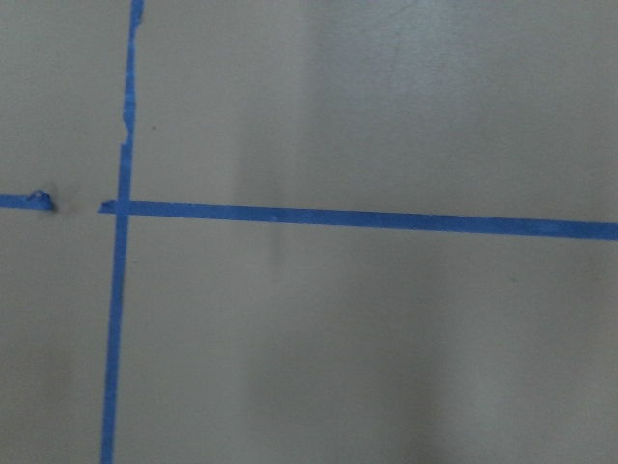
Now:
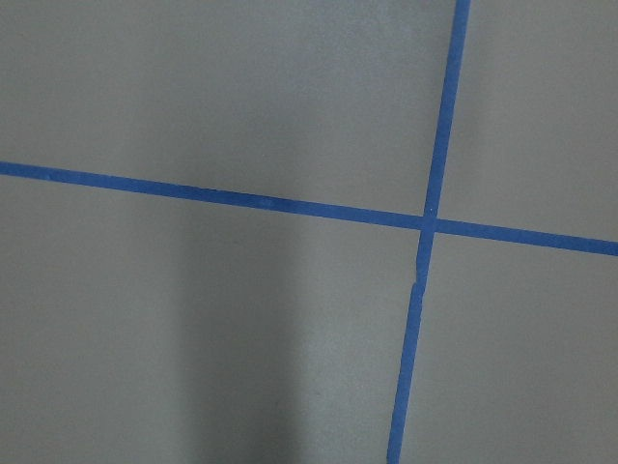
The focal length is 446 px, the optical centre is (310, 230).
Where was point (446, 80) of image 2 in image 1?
out of view
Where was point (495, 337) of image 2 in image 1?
out of view
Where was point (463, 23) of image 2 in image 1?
out of view
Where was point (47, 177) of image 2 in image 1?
[279, 219]
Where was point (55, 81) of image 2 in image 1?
[284, 112]
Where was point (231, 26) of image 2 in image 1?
[488, 26]
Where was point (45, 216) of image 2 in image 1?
[277, 264]
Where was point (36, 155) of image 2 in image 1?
[264, 195]
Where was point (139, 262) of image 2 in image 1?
[392, 312]
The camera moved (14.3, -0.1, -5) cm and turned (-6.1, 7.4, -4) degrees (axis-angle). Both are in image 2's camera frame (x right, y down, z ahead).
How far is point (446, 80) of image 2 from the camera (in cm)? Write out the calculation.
In image 1: out of view, so can't triangulate
Estimated depth: about 32.0 cm
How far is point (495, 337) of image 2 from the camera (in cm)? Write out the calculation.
In image 1: out of view, so can't triangulate
Estimated depth: about 33.3 cm
